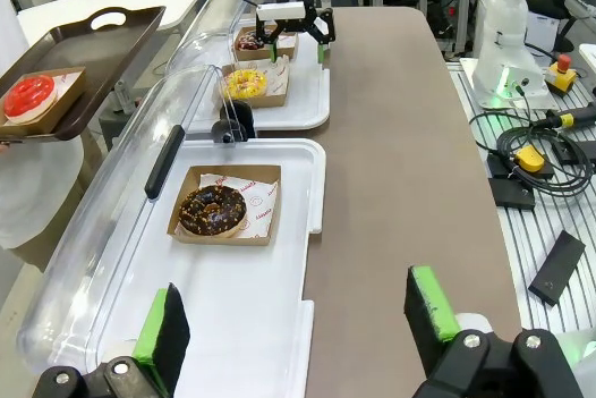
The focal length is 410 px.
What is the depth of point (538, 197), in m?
0.673
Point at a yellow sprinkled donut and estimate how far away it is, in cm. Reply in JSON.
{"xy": [244, 84], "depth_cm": 77.3}
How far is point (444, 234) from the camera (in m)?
0.504
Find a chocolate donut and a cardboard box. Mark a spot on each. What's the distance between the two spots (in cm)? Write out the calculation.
Chocolate donut: pixel (214, 211), depth ≈ 55.3 cm
Cardboard box: pixel (262, 172), depth ≈ 60.4 cm
Offset across the image ≈ 8.3 cm
Depth offset = 60.4 - 55.3 = 5.1 cm
Total distance = √(offset across the image² + depth offset²) = √(8.3² + 5.1²) = 9.7 cm
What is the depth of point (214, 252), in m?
0.535
